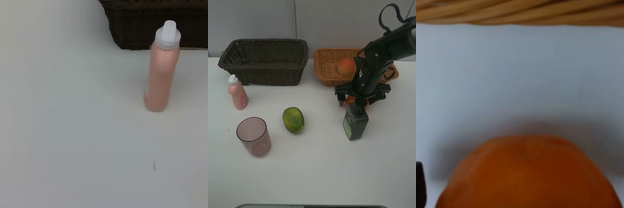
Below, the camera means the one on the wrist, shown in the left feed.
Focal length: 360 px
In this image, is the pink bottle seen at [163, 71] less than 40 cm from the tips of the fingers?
yes
